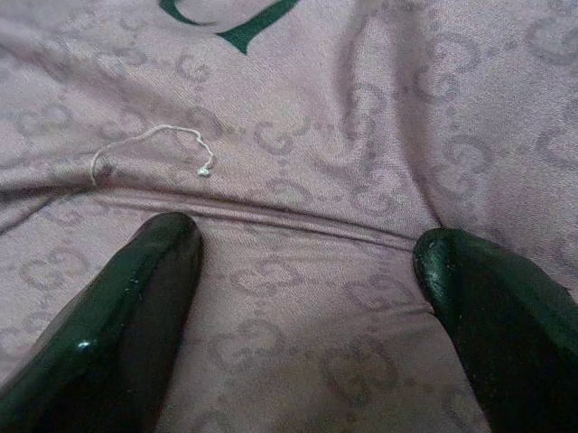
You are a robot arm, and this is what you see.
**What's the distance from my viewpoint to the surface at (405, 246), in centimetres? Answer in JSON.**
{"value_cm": 10.1}

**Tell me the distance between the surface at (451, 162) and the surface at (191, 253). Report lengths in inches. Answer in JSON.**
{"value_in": 2.7}

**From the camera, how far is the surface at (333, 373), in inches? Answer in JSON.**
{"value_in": 3.1}

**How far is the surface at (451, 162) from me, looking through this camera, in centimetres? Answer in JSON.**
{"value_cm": 9.5}

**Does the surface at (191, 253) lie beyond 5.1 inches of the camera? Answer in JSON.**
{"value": false}

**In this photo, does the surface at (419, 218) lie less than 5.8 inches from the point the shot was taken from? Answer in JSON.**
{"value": true}

